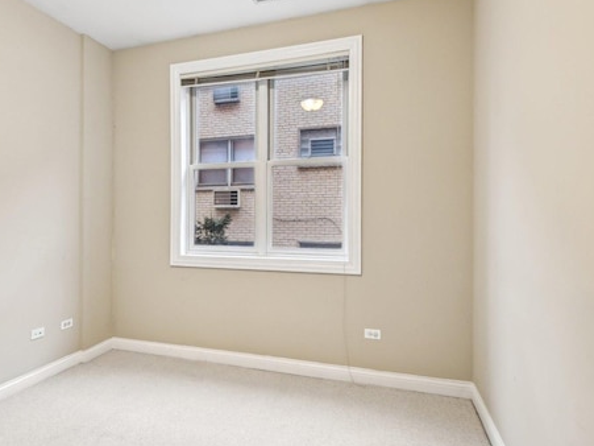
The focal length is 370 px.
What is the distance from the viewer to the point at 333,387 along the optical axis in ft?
9.47

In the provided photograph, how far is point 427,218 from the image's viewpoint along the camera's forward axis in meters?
2.87

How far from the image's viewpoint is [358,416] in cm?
248

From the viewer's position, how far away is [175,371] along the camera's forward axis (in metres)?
3.04

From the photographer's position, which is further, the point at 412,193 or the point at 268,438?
the point at 412,193

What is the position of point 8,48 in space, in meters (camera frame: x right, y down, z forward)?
(-2.14, -1.29, 2.51)

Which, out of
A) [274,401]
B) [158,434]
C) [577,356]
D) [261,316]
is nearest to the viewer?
[577,356]

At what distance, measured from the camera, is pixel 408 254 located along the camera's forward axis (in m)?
2.90

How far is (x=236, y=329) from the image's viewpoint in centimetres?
324

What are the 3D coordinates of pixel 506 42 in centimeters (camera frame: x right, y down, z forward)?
(109, -95, 207)

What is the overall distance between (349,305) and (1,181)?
2781mm

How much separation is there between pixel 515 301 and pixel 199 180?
2691 mm

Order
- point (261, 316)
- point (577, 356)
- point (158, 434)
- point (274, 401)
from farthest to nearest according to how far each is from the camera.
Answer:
1. point (261, 316)
2. point (274, 401)
3. point (158, 434)
4. point (577, 356)

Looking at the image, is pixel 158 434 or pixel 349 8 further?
pixel 349 8

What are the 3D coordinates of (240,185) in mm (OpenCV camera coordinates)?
(-545, -352, 3396)

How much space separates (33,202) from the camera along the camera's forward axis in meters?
2.70

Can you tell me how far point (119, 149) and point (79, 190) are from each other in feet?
1.95

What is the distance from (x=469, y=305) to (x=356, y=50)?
2106 millimetres

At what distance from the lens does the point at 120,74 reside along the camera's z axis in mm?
3498

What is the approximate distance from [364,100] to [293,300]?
5.62ft

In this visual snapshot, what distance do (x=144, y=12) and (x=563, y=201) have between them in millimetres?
3115

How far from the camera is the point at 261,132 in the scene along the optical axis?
130 inches

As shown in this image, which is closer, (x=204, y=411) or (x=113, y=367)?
(x=204, y=411)
